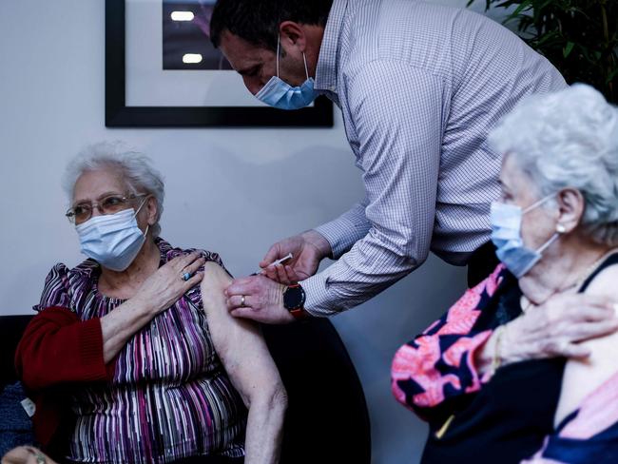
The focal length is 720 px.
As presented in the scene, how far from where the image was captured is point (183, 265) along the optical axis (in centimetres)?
202

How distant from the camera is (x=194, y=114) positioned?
2594 millimetres

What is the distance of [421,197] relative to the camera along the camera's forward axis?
1674mm

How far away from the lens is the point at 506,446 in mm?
1197

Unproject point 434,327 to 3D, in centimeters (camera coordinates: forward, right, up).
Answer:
(147, 26, -19)

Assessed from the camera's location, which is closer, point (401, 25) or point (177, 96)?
point (401, 25)

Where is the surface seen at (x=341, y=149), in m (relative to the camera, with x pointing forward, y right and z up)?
(2.70, 0.12, 0.31)

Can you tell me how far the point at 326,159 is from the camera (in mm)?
2688

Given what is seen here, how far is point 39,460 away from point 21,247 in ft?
3.48

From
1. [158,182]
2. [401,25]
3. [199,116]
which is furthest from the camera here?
[199,116]

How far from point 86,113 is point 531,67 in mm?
1562

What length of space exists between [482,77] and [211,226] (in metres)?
1.26

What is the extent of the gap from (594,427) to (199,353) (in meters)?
1.10

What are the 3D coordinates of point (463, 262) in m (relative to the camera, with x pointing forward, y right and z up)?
(1.92, 0.41, -0.08)

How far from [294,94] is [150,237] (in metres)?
0.60

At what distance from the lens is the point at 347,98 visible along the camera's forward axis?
5.84 ft

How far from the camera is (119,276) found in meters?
2.08

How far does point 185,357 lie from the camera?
1.90m

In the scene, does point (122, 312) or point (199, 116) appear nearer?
point (122, 312)

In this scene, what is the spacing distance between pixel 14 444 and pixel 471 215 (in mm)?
1316

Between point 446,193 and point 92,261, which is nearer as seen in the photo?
point 446,193

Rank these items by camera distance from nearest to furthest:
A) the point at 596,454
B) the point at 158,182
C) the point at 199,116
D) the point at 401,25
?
the point at 596,454
the point at 401,25
the point at 158,182
the point at 199,116

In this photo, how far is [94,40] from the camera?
259 cm
